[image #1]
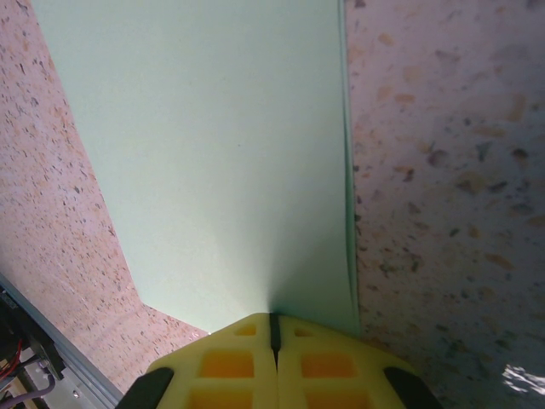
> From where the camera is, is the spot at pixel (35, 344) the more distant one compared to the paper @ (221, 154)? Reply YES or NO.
YES
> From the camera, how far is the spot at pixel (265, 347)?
70 mm
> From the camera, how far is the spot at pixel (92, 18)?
85 mm
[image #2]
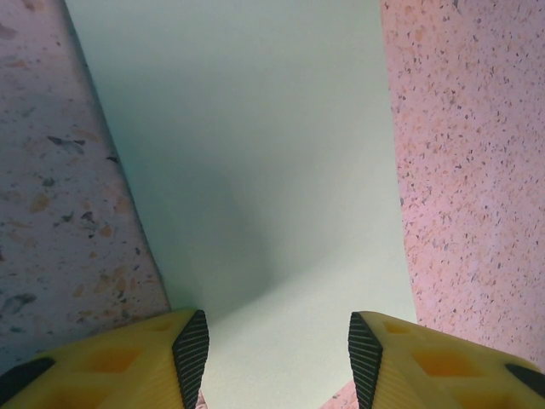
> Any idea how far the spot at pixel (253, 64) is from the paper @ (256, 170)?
29 mm
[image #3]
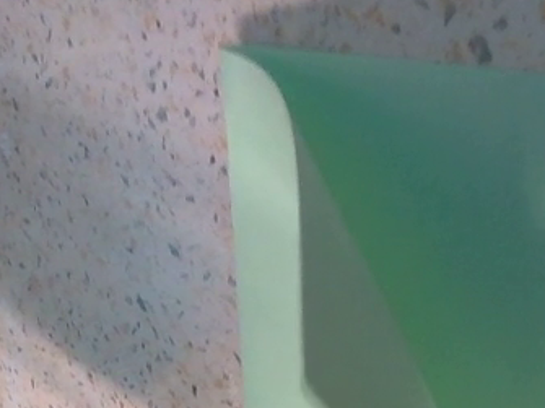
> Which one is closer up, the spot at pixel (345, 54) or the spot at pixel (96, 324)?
the spot at pixel (345, 54)
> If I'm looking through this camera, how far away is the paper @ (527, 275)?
103 mm
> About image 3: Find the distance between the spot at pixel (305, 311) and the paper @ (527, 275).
55 mm
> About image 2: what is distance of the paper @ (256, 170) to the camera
96 mm
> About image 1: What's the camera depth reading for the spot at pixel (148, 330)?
159 mm
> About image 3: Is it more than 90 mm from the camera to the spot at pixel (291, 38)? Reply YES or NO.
YES
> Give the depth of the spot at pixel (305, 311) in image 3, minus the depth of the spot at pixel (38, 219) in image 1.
-51 mm
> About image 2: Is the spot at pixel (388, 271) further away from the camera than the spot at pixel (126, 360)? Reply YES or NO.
YES
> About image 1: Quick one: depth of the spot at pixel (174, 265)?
115 mm
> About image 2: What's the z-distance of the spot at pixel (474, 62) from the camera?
147 mm
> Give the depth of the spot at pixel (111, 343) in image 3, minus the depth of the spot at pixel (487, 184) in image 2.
37 mm
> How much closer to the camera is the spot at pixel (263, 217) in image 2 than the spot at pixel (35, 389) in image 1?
350 mm
